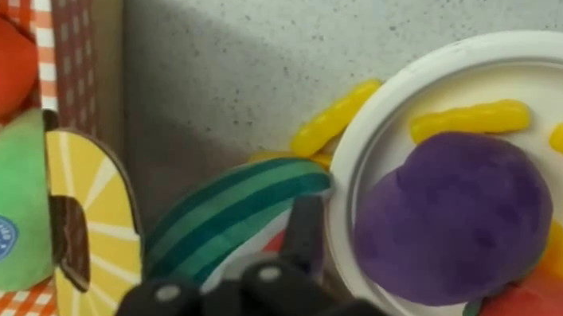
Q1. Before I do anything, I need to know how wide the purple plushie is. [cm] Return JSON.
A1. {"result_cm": 8.3}

